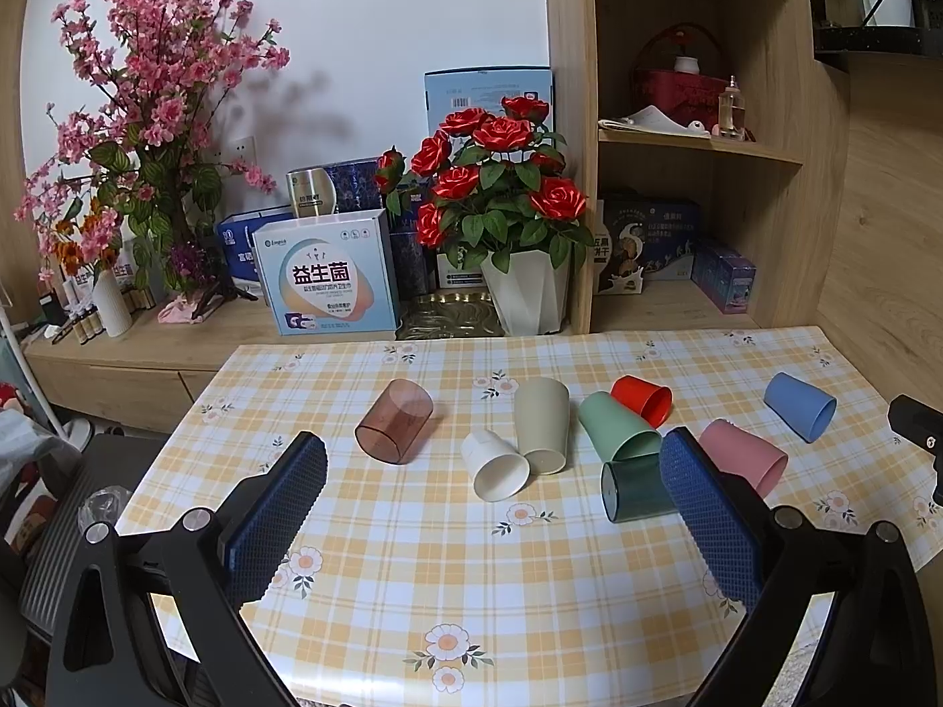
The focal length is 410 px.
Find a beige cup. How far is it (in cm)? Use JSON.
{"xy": [539, 405], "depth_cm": 48.7}
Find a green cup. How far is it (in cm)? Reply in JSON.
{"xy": [621, 435], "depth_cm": 42.6}
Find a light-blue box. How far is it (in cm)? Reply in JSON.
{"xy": [327, 275], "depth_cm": 77.5}
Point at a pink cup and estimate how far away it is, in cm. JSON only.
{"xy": [741, 453], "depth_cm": 38.7}
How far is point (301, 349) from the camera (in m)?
0.731
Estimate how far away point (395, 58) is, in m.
0.829
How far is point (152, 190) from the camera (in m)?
0.722
